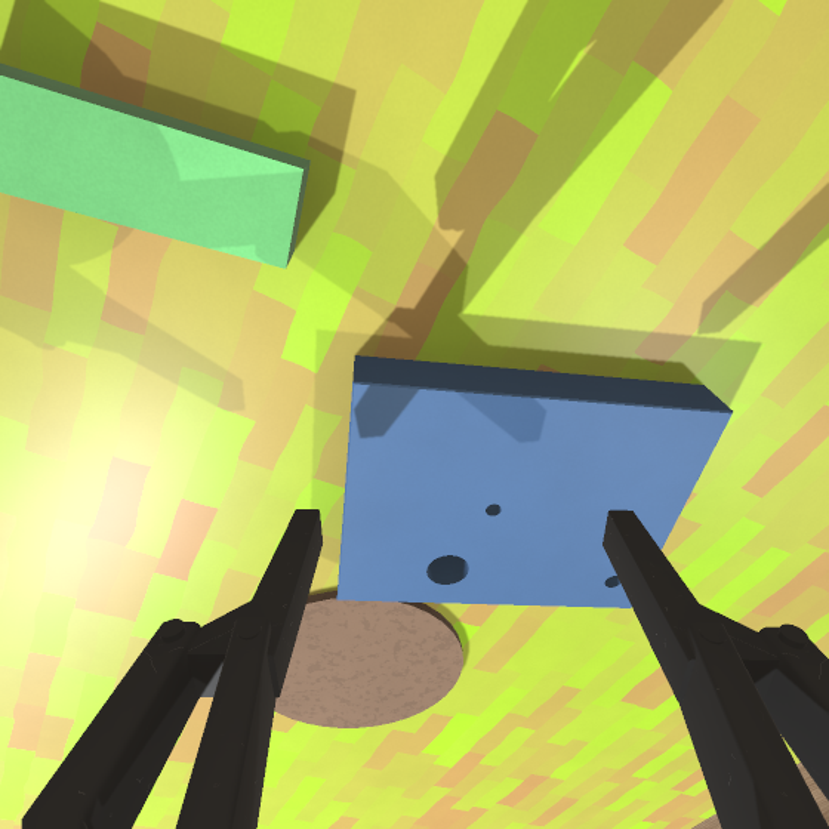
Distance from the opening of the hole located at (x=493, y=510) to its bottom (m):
0.003 m
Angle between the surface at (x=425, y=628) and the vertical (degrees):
90 deg
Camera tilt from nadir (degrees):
32 deg
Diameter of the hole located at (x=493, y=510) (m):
0.005 m
